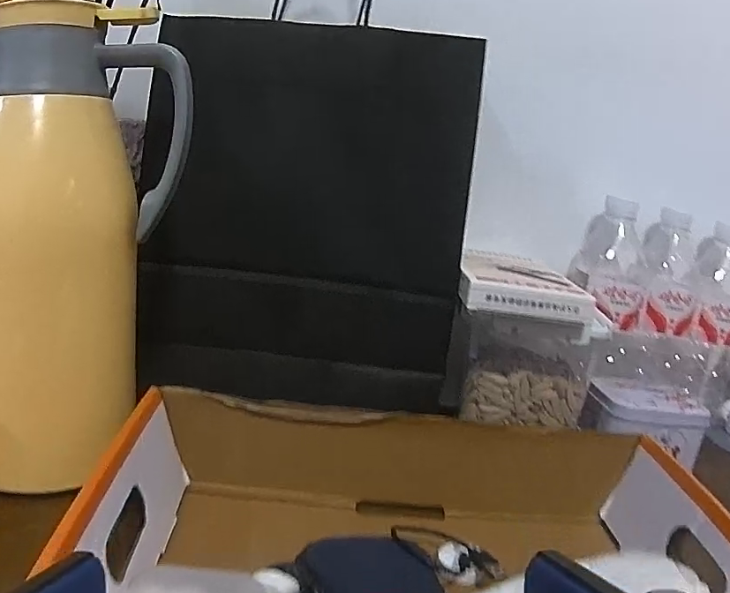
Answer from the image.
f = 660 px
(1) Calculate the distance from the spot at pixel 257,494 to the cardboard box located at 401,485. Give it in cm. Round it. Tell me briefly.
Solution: Best guess: 9 centimetres.
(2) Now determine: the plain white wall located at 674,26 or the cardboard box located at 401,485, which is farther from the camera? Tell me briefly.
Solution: The plain white wall, I'd say.
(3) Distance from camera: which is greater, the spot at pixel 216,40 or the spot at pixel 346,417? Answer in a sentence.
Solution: The farther one is the spot at pixel 216,40.
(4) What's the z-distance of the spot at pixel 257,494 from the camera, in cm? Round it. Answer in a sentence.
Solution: Its depth is about 40 centimetres.
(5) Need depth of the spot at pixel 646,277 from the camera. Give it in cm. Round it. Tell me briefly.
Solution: Roughly 59 centimetres.
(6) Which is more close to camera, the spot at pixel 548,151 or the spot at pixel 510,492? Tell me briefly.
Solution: Closer: the spot at pixel 510,492
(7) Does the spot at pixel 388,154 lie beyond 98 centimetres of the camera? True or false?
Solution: false
